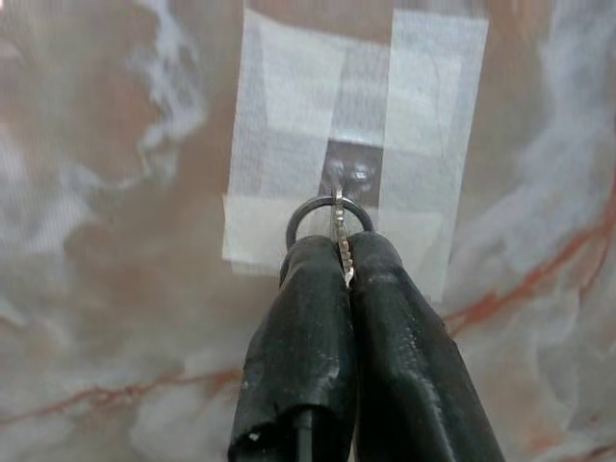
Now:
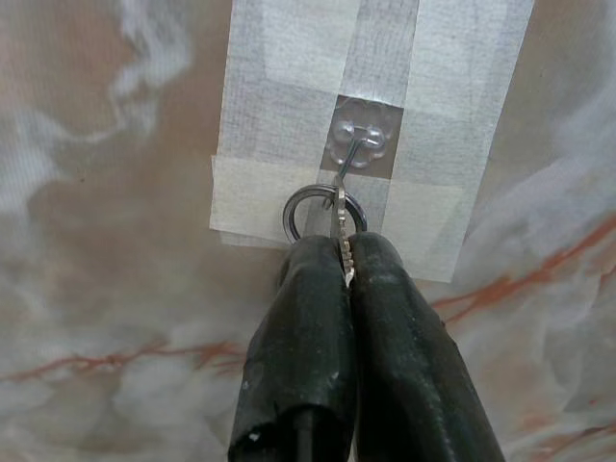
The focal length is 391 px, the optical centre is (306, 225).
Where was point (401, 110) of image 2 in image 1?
[382, 149]
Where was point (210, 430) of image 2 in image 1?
out of view
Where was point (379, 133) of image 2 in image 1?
[365, 169]
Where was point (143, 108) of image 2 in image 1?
[166, 158]
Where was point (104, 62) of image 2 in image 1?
[135, 122]
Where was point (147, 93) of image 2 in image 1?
[169, 146]
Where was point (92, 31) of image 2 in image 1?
[127, 98]
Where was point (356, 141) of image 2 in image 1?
[346, 178]
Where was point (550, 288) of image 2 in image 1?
[534, 303]
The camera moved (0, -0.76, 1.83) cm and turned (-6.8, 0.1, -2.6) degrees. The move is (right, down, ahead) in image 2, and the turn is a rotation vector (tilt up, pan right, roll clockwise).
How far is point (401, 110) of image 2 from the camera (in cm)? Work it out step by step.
In image 1: (382, 149)
Lens distortion: small
Without the rotation = (382, 149) rotated by (6.8, -0.1, 2.6) degrees = (388, 103)
Disparity in x = 388 - 401 = -13 px
Pixels from centre = 388 - 306 = 82 px
Depth = (focal length * move right - pixels from centre * move ahead) / disparity = (391 * 0 - 82 * 1.83) / (-13) = (0 - 150.06) / (-13) = -150.06 / (-13) = 11.5 cm
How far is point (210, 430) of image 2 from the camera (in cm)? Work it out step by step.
In image 1: out of view, so can't triangulate
Depth ~ 19.6 cm
